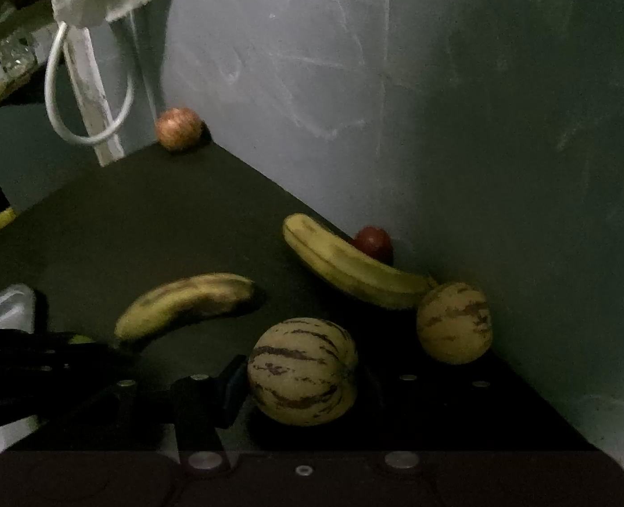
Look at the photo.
(1) Give me the range from the camera to the point at (478, 72). Use inches. Roughly is fine.
Solution: 5 in
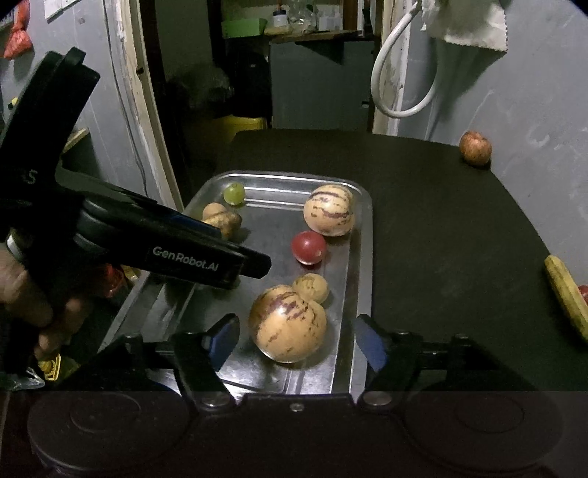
(2) Give me the range from the camera to the point at (409, 216). Use inches. Roughly is fine.
Solution: 12 in
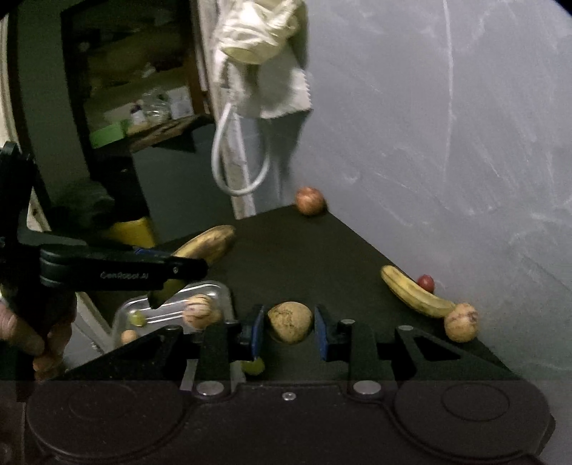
(3) Give me the range from the camera to the point at (241, 139). Use inches. Roughly is fine.
Solution: 31 in
